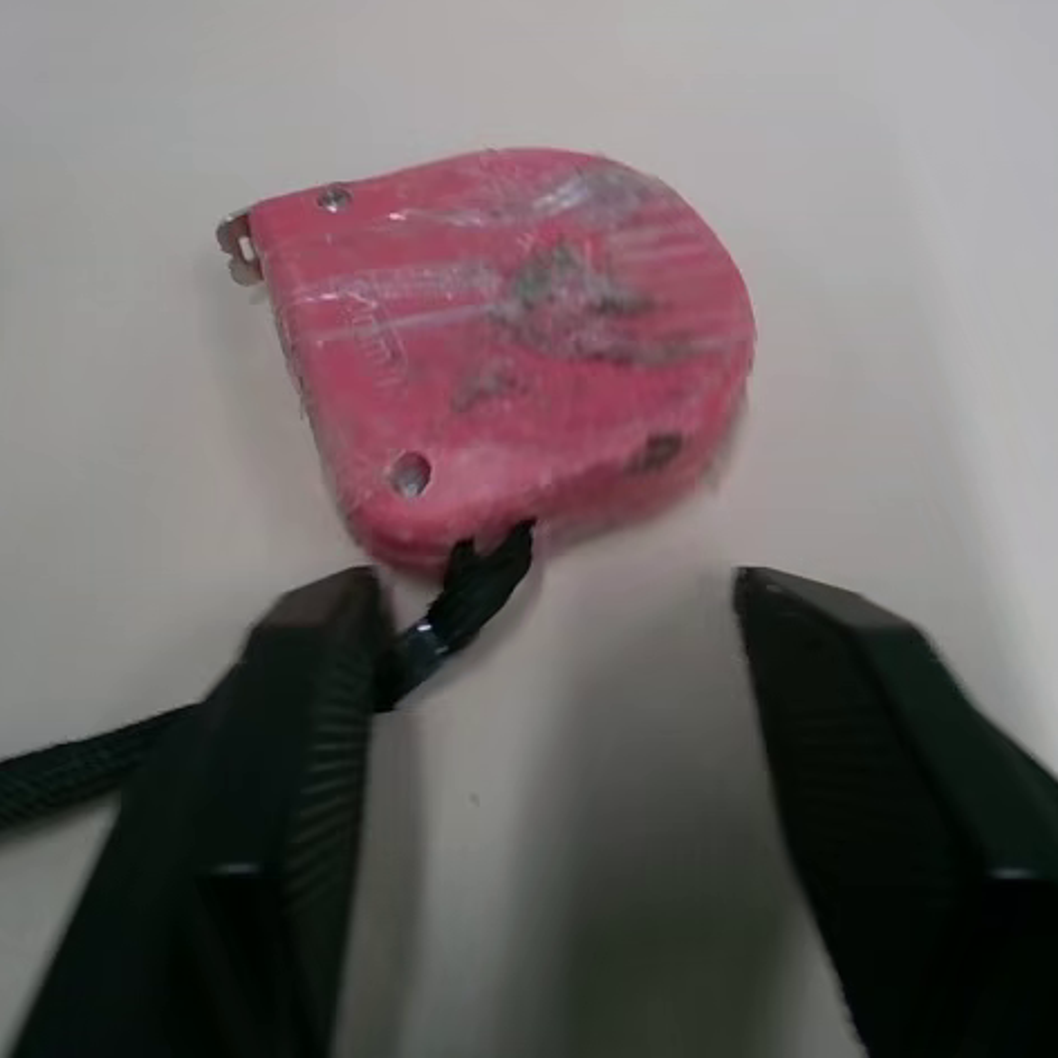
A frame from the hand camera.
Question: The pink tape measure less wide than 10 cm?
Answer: yes

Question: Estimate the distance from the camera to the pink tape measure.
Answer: About 10.8 cm.

